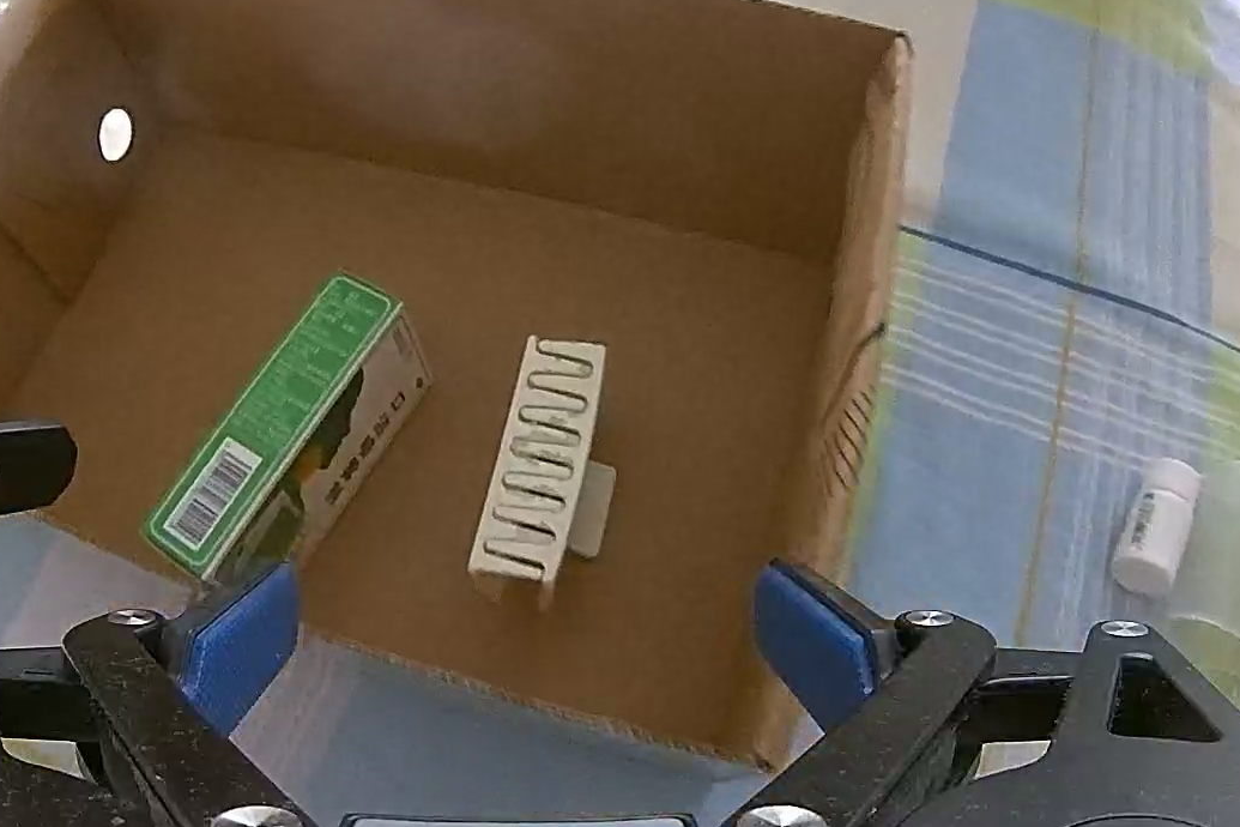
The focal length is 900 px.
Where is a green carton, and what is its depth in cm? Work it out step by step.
Pixel: (282, 427)
Edge pixels: (195, 579), (403, 304)
Span in the image = sqrt((403 - 195)**2 + (579 - 304)**2) = 345 px
Physical span ~ 11.4 cm
Distance from the camera = focal length * physical span / span in the image = 900 * 11.4 / 345 = 29.7 cm
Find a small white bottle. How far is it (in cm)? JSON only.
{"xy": [1156, 529], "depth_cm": 26.2}
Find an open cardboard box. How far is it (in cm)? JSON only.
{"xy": [473, 55], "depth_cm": 31.6}
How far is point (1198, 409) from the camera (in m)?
0.30
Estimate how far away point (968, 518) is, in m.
0.30
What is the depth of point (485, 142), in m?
0.36
